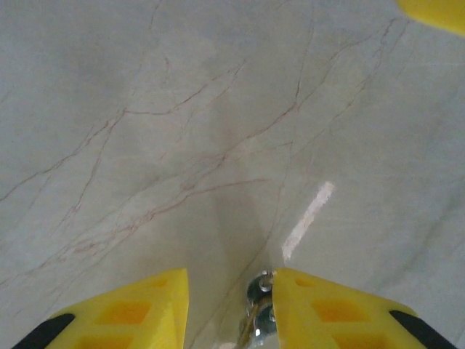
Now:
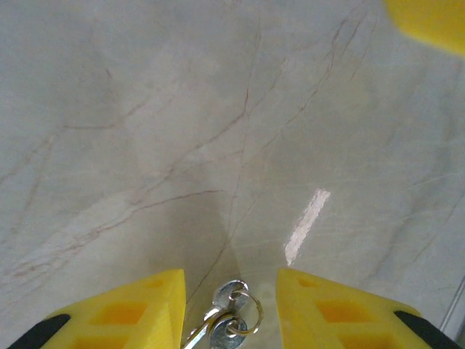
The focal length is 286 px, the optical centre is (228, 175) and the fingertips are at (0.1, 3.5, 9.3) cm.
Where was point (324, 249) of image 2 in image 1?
[363, 241]
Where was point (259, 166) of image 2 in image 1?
[307, 157]
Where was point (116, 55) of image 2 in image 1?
[175, 43]
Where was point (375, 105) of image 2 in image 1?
[419, 102]
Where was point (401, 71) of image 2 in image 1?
[446, 70]
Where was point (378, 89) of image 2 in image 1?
[423, 86]
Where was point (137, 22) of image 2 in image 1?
[196, 12]
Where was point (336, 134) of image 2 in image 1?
[380, 131]
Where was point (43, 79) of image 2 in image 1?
[105, 64]
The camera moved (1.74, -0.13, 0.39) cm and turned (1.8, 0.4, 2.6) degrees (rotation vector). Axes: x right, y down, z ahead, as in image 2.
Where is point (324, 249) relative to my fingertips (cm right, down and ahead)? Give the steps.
In image 1: (363, 241)
Lens distortion: small
Without the rotation = (363, 241) rotated by (-1.8, -0.4, -2.6) degrees = (365, 244)
Shift in x = 365 - 324 = 41 px
Pixels from centre = 365 - 228 = 137 px
Depth = (focal length * move right - pixels from centre * move ahead) / shift = (286 * 1.74 - 137 * 0.39) / 41 = (497.64 - 53.43) / 41 = 444.21 / 41 = 10.8 cm
Right of the camera = (x - centre x) * depth / focal length = (324 - 228) * 10.8 / 286 = 3.6 cm
Down from the camera = (y - centre y) * depth / focal length = (249 - 175) * 10.8 / 286 = 2.8 cm
From the fingertips = (right, down, depth) - fingertips = (3.6, 2.8, 10.8) - (0.1, 3.5, 9.3) = (3.5, -0.7, 1.5) cm
If I closed now, would that point be between the fingertips? no
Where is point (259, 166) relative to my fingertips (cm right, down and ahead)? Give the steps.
In image 1: (307, 157)
Lens distortion: small
Without the rotation = (307, 157) rotated by (-1.8, -0.4, -2.6) degrees = (304, 163)
Shift in x = 304 - 259 = 45 px
Pixels from centre = 304 - 228 = 76 px
Depth = (focal length * move right - pixels from centre * move ahead) / shift = (286 * 1.74 - 76 * 0.39) / 45 = (497.64 - 29.64) / 45 = 468 / 45 = 10.4 cm
Right of the camera = (x - centre x) * depth / focal length = (259 - 228) * 10.4 / 286 = 1.1 cm
Down from the camera = (y - centre y) * depth / focal length = (166 - 175) * 10.4 / 286 = -0.3 cm
From the fingertips = (right, down, depth) - fingertips = (1.1, -0.3, 10.4) - (0.1, 3.5, 9.3) = (1.0, -3.8, 1.1) cm
If I closed now, would that point be between the fingertips? no
